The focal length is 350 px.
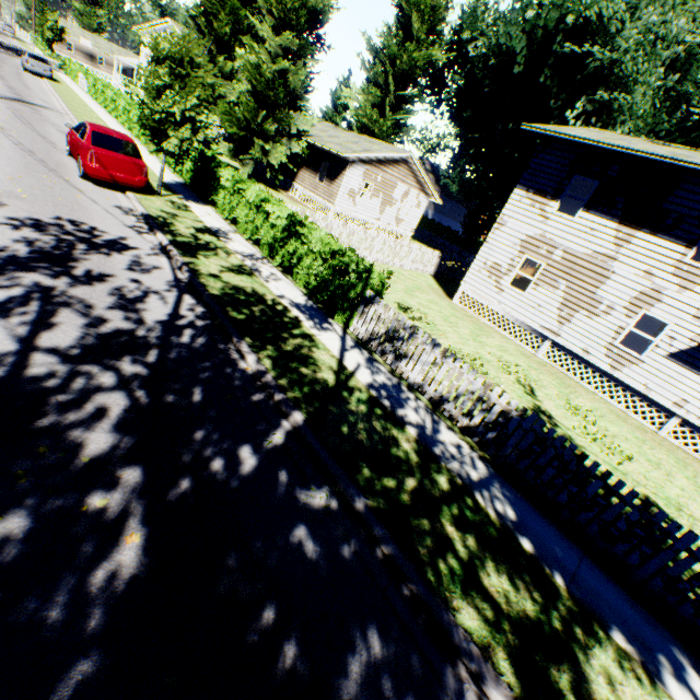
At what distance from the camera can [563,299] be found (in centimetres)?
1489

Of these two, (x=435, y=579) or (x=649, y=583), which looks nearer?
(x=435, y=579)

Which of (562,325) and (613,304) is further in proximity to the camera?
(562,325)

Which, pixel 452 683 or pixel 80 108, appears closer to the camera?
pixel 452 683

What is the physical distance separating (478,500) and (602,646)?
206 centimetres

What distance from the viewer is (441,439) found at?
671 cm

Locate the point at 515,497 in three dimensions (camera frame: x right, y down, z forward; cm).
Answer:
(288, 255, 607)

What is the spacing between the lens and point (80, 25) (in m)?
76.7

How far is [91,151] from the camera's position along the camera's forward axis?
36.2 feet

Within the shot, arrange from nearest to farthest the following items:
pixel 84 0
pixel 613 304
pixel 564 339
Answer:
pixel 613 304 < pixel 564 339 < pixel 84 0

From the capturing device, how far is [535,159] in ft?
51.0

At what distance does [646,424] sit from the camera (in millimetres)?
13125

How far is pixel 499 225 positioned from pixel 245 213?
11660 mm

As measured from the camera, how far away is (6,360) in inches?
175

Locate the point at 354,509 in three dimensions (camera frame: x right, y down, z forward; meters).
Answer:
(0.06, 2.09, 4.60)

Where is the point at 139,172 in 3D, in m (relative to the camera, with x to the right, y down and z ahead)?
(-7.22, -6.09, 12.00)

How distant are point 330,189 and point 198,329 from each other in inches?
908

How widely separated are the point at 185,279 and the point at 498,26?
36654 mm

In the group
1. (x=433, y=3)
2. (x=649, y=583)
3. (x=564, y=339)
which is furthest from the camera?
(x=433, y=3)

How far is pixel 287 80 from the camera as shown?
25641 millimetres

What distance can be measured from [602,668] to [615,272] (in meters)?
13.9

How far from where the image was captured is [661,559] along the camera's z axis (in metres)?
5.16

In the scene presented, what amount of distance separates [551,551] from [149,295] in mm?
8470
